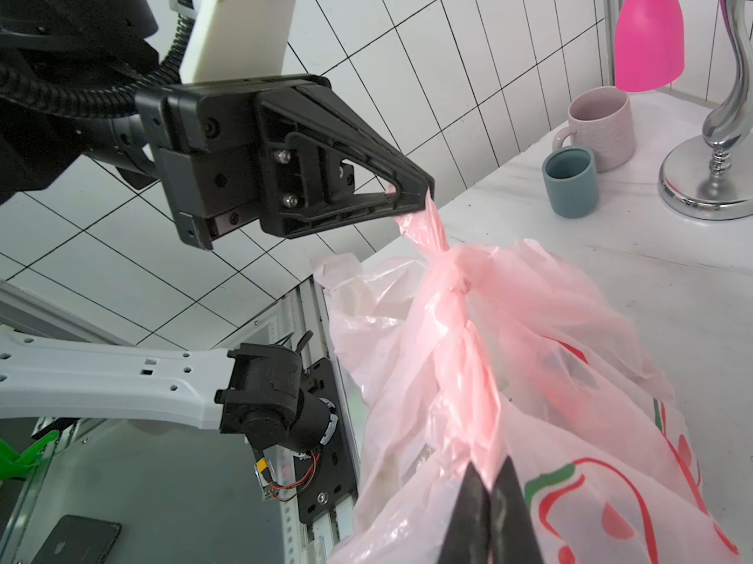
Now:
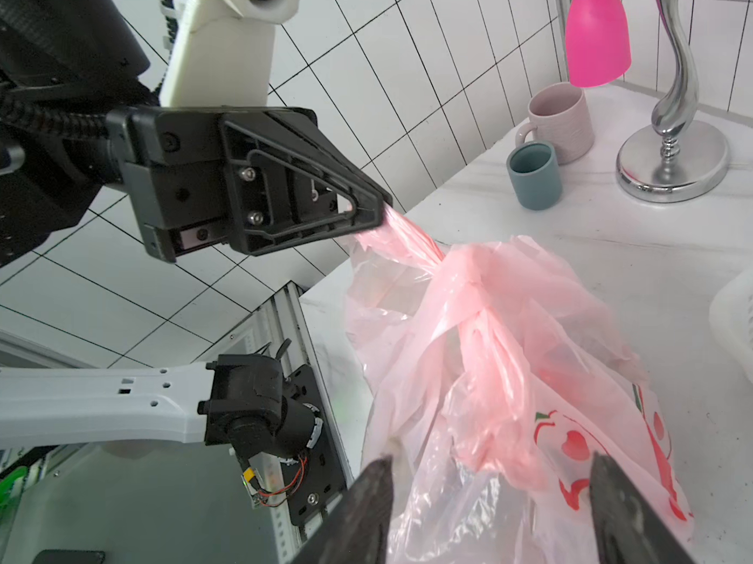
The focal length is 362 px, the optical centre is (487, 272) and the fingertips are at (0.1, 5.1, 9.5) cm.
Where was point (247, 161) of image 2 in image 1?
[285, 144]
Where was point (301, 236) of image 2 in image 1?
[339, 218]
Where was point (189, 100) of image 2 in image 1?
[213, 73]
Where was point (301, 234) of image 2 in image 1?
[339, 216]
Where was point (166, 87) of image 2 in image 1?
[189, 59]
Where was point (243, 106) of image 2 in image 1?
[265, 78]
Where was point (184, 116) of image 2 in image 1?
[223, 98]
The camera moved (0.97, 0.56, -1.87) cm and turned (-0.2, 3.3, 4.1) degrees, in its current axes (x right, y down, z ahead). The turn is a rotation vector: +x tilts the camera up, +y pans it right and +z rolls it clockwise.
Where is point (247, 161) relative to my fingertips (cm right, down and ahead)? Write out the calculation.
In image 1: (285, 144)
Lens distortion: small
With the camera's turn undone = (285, 144) rotated by (0.2, -3.3, -4.1) degrees = (247, 154)
Shift in y = 154 - 161 = -7 px, too small to triangulate
Depth: about 17.6 cm
Right of the camera: about -11.6 cm
Down from the camera: about -5.0 cm
Offset = (right, down, depth) - fingertips = (-11.6, -5.0, 17.6) - (0.1, 5.1, 9.5) = (-11.7, -10.1, 8.1) cm
Between the fingers? no
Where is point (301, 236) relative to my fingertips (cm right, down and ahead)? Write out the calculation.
In image 1: (339, 218)
Lens distortion: small
With the camera's turn undone = (339, 218) rotated by (0.2, -3.3, -4.1) degrees = (310, 227)
Shift in x = 310 - 301 = 9 px, too small to triangulate
Depth: about 19.5 cm
Right of the camera = (x - centre x) * depth / focal length = (301 - 487) * 19.5 / 362 = -10.0 cm
Down from the camera = (y - centre y) * depth / focal length = (236 - 272) * 19.5 / 362 = -1.9 cm
Offset = (right, down, depth) - fingertips = (-10.0, -1.9, 19.5) - (0.1, 5.1, 9.5) = (-10.1, -7.0, 10.0) cm
Between the fingers? no
